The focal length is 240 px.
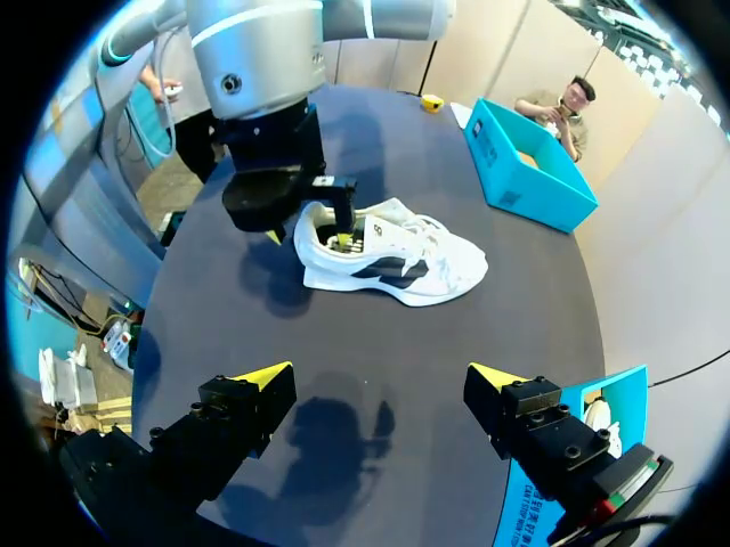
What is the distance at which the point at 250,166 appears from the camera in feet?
0.552

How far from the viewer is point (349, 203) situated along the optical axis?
23.4 cm

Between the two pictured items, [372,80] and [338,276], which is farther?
[372,80]

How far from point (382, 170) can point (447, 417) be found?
1.575 ft

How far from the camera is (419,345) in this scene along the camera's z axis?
33.3 centimetres

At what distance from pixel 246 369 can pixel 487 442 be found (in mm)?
369

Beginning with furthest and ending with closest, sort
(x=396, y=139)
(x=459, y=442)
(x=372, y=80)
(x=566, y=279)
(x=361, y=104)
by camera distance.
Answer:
(x=372, y=80), (x=361, y=104), (x=396, y=139), (x=566, y=279), (x=459, y=442)

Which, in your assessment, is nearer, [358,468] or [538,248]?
[358,468]

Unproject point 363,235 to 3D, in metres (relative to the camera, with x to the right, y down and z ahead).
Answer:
(-0.023, -0.059, 0.312)

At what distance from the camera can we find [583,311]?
42.0 cm

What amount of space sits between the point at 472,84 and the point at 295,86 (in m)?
2.153

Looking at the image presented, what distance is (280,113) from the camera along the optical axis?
5.22 inches

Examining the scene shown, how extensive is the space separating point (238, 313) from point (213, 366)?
8.9 centimetres

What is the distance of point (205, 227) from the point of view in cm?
35.4

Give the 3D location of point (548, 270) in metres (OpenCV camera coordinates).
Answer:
(0.375, -0.021, 0.446)

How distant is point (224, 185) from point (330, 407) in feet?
1.549

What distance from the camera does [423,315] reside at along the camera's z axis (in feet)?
1.163

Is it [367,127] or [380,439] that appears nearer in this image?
[380,439]

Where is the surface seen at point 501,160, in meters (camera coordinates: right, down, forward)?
(0.264, -0.264, 0.433)

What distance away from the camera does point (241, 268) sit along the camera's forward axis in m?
0.336

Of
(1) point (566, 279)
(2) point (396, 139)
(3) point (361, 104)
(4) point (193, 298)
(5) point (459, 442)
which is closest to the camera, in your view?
(5) point (459, 442)

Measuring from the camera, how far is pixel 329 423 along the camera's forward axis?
0.876 feet

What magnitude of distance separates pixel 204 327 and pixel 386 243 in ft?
0.967
